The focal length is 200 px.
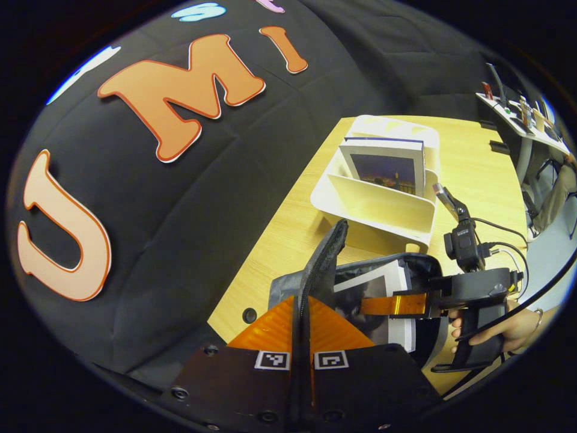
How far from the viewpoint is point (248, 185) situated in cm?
53.5

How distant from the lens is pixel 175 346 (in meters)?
0.413

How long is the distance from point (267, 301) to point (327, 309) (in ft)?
1.474

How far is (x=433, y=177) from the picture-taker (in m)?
0.318

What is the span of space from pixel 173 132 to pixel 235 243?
0.394 meters

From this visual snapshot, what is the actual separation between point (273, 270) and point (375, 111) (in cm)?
112.7

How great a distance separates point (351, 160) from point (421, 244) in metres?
0.233

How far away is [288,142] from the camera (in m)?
0.617

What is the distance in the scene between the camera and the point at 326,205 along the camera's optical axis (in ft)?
1.331

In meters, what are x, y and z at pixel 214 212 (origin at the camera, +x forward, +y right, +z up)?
(0.469, -0.190, 0.012)

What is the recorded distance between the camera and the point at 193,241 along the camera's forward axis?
1.430 ft

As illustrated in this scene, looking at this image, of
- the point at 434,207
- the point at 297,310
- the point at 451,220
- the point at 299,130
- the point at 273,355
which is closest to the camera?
the point at 273,355

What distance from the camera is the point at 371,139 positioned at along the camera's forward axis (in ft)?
1.049

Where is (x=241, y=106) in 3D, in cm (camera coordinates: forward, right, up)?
(41.7, -12.4, 32.9)

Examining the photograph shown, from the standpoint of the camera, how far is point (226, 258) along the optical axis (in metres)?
0.549

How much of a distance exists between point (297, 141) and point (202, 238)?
0.494 meters

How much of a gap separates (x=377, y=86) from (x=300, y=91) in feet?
2.066

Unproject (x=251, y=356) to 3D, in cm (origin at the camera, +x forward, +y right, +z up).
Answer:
(5.9, -1.6, -6.7)

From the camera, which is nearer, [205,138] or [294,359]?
[294,359]

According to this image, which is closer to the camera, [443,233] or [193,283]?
[443,233]

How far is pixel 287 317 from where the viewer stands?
0.338 ft

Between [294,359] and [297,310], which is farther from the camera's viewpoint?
[297,310]

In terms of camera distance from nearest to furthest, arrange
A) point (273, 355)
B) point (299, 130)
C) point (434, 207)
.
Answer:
point (273, 355) < point (434, 207) < point (299, 130)
